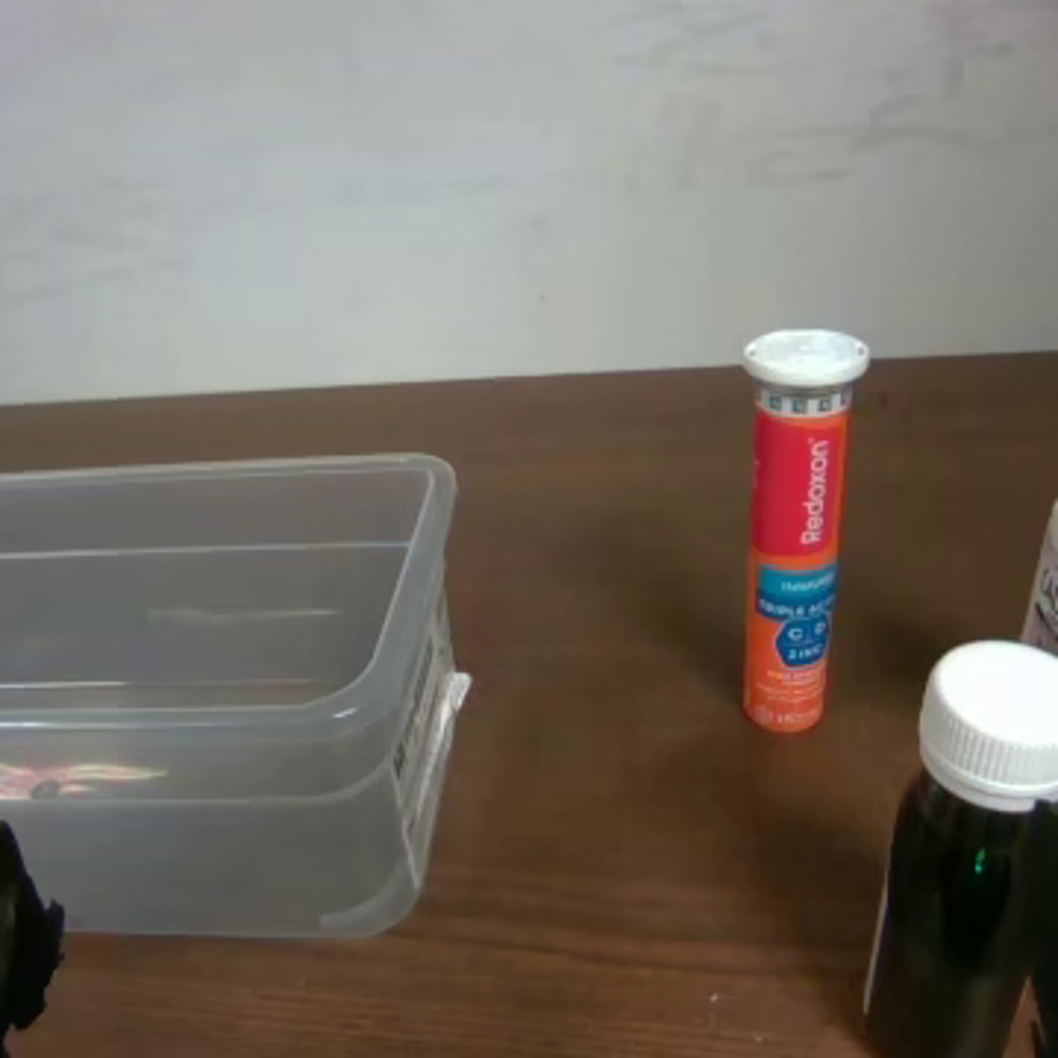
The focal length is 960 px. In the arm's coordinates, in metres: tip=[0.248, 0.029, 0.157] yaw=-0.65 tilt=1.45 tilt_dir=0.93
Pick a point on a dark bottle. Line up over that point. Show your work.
Dark bottle: pixel (977, 853)
Spot straight below the gripper: below the picture
Error right in the picture ≈ 0.088 m
Error up in the picture ≈ 0.066 m
Picture right, in the arm's axes = (cos(yaw), sin(yaw)) = (cos(-0.65), sin(-0.65)) = (0.796, -0.605)
Picture up, in the arm's axes = (-sin(yaw), cos(yaw)) = (0.605, 0.796)
Move = error right × picture right + error up × picture up = 0.088 × (0.796, -0.605) + 0.066 × (0.605, 0.796) = (0.110, -0.001) m
Goal = tip + move = (0.248, 0.029) + (0.110, -0.001) = (0.358, 0.028) m
Length of the move = √(0.110² + (-0.001)²) = 0.110 m
Lined up already (within 0.02 m)? 0.110 ≥ 0.02, so no
